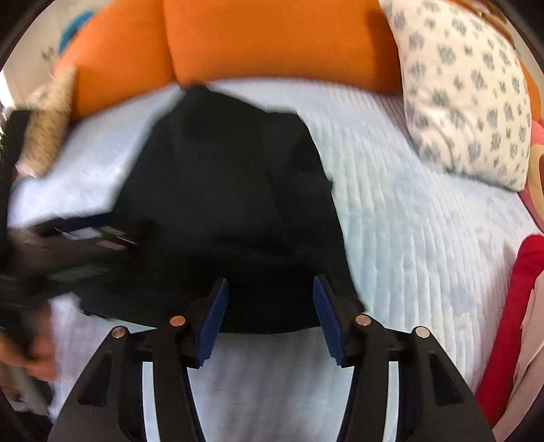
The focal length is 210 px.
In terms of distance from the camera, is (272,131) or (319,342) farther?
(272,131)

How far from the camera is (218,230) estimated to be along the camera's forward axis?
0.159 metres

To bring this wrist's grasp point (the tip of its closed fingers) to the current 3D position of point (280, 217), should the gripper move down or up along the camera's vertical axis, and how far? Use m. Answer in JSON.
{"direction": "up", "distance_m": 0.044}

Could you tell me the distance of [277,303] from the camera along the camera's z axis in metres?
0.137

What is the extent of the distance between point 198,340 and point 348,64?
1.778ft

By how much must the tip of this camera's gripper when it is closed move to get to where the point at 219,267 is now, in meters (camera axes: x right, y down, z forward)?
(-0.040, -0.008, 0.017)

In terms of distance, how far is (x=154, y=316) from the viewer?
12.5 centimetres

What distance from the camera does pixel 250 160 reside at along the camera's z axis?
19.6 cm

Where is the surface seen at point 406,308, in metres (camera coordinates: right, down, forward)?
(0.108, 0.066, 0.137)

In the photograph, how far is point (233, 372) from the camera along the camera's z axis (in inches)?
4.65

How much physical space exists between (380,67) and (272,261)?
50.6 cm

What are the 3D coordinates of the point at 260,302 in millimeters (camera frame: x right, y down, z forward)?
(-9, 51, 138)

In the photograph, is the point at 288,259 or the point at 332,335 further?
the point at 288,259

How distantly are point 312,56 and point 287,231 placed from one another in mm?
442

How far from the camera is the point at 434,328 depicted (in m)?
0.122

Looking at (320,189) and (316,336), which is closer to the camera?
(316,336)

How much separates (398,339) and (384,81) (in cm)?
54.7

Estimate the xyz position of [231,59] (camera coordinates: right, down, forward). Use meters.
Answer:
(-0.101, -0.400, 0.378)

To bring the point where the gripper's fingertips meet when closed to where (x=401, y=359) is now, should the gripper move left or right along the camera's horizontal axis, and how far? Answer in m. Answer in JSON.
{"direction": "right", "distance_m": 0.050}

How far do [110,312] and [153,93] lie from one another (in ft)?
1.891

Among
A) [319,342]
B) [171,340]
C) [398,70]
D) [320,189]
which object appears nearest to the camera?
[171,340]

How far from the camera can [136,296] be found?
0.131 m

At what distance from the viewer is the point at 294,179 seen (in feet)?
0.632

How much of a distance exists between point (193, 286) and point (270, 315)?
0.059m

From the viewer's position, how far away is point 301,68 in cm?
38.7

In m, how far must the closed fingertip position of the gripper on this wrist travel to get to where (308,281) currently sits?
0.027

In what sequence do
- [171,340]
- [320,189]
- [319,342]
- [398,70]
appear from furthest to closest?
[398,70]
[320,189]
[319,342]
[171,340]
